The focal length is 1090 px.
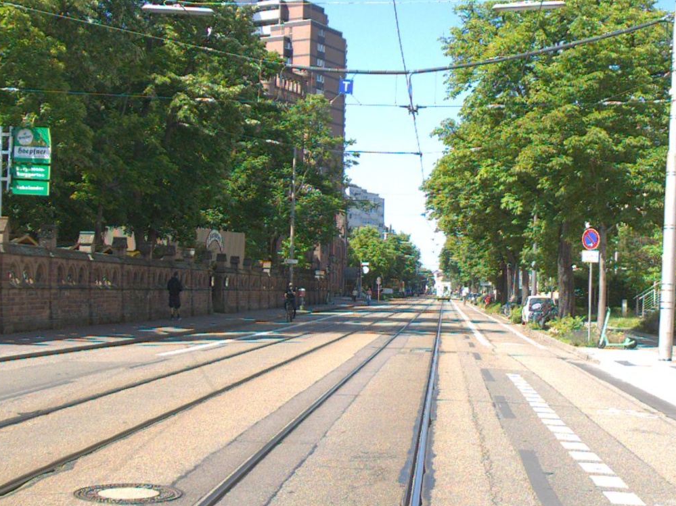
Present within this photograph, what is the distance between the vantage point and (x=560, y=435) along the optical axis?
37.5ft

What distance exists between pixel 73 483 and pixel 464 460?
11.1 feet

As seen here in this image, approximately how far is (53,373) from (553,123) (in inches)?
798

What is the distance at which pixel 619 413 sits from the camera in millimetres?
13841

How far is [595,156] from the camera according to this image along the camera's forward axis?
3255cm

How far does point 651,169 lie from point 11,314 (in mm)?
18299

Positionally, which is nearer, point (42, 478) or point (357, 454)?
point (42, 478)

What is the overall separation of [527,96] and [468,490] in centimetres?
3053

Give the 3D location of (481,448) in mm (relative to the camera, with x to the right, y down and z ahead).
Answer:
(1360, 1766, 10265)

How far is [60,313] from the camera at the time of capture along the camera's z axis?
3224cm

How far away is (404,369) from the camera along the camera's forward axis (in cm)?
1959

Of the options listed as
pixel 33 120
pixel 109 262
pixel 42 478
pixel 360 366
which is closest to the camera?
pixel 42 478

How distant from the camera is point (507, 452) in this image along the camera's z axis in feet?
32.7

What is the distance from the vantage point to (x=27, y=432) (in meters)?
10.8

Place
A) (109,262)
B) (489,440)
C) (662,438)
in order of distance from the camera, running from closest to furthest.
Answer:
1. (489,440)
2. (662,438)
3. (109,262)

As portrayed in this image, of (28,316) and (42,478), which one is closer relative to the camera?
(42,478)

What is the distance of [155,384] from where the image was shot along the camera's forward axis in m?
15.9

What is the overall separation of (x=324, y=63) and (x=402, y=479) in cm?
1842

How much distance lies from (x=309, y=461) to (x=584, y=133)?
23.7 meters

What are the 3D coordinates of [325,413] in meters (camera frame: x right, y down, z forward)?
(-0.14, 1.78, 12.67)

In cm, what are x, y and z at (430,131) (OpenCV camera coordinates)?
(380, -479, 4505)

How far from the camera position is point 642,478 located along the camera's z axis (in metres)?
8.88

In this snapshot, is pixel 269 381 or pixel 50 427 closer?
pixel 50 427
